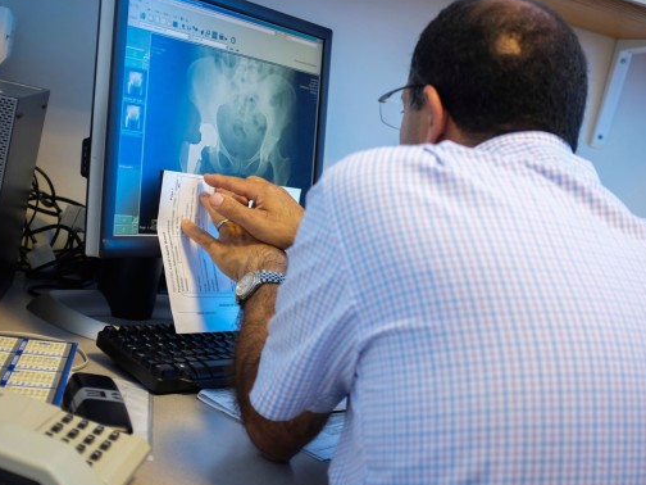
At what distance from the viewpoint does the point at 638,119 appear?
1.90m

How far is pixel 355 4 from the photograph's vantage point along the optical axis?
61.6 inches

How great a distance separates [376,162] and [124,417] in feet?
1.19

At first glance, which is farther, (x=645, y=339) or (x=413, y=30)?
(x=413, y=30)

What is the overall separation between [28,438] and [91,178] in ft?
1.64

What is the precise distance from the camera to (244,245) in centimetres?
105

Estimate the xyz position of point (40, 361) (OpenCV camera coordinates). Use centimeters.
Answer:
(-32, 13, 86)

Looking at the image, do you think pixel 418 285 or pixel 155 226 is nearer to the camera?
pixel 418 285

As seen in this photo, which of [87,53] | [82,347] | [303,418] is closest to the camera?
[303,418]

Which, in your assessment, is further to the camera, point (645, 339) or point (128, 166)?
point (128, 166)

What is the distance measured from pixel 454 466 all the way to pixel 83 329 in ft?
2.10

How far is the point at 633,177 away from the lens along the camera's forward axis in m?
1.92

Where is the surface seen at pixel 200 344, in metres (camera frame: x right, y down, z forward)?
(-0.17, 0.14, 1.04)

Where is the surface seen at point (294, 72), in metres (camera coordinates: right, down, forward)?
(-0.05, -0.29, 1.30)

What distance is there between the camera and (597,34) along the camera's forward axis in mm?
1776

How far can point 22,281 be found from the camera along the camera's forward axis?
1.26 m

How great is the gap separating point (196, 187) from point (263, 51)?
278mm

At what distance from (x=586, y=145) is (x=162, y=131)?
3.79ft

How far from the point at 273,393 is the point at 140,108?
52 cm

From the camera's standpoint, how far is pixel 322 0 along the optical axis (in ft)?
5.03

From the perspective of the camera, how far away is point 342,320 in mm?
681

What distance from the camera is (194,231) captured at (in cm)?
107

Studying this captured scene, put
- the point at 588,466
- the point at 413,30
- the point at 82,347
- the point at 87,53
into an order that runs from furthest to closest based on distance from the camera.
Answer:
the point at 413,30, the point at 87,53, the point at 82,347, the point at 588,466
